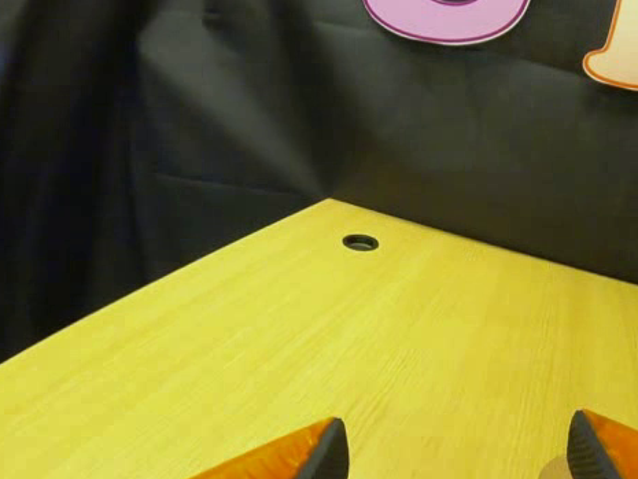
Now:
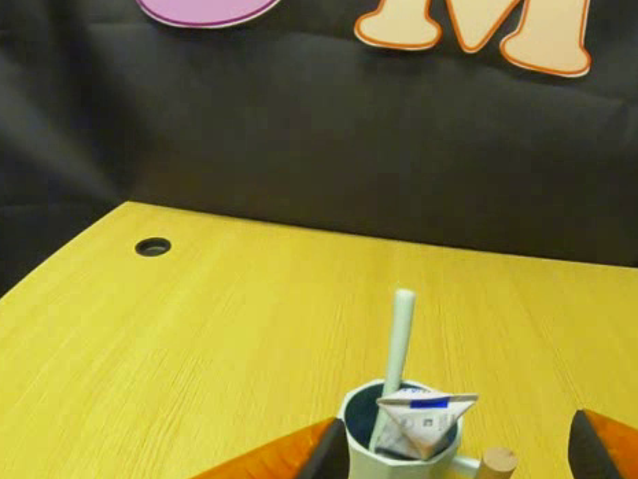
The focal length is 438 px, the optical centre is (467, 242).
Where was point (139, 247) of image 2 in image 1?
[345, 241]
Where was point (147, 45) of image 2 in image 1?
[375, 52]
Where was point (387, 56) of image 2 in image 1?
[609, 93]
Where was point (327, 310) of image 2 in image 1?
[534, 327]
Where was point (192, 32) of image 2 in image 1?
[423, 45]
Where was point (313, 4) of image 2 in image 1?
[535, 33]
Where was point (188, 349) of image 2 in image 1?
[397, 342]
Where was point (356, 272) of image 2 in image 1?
[559, 296]
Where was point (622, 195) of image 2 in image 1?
out of view
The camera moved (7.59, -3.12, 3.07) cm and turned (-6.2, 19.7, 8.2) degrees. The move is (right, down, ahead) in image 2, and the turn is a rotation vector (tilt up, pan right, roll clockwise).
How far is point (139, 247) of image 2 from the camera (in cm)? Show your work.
Match in image 1: (345, 241)
Lens distortion: too large to triangulate
Depth ~ 48.3 cm
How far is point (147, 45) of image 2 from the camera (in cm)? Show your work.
Match in image 1: (375, 52)
Lens distortion: too large to triangulate
Depth ~ 44.5 cm
